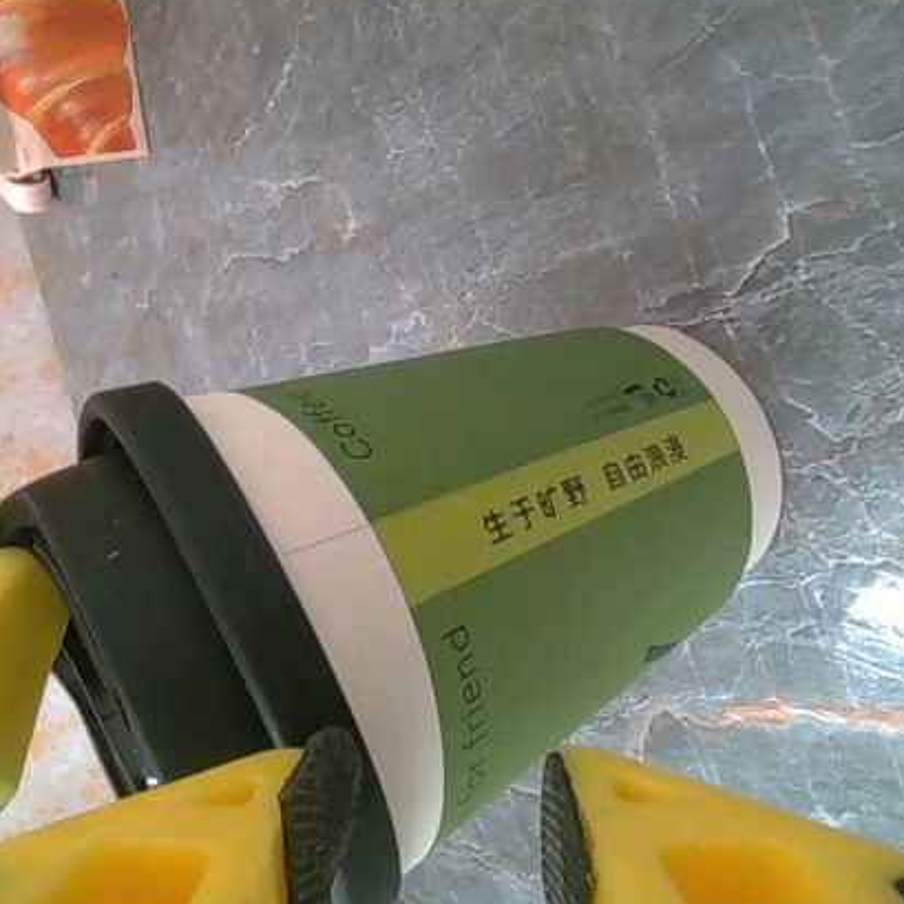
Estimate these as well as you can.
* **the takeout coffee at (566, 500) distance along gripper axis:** 4.3cm.
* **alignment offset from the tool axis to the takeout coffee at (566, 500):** 1.9cm right and 1.2cm up.
